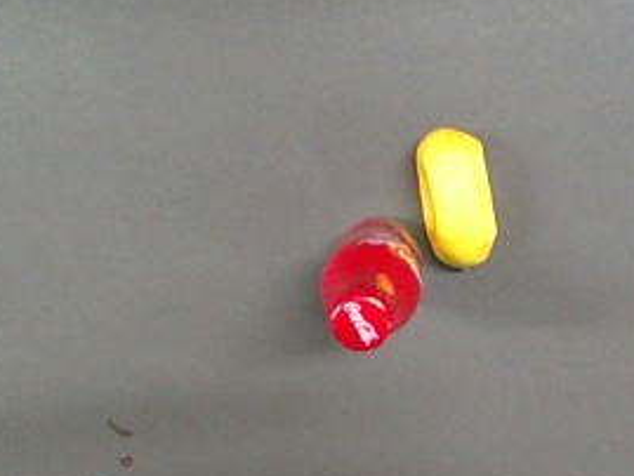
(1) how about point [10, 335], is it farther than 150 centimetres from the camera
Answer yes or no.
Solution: no
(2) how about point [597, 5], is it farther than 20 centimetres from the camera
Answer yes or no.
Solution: yes
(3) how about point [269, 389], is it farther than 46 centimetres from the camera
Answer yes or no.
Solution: yes
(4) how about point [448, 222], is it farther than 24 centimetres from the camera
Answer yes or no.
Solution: yes
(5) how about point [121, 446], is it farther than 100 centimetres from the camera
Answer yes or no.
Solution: no
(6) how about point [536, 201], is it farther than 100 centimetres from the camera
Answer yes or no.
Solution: no
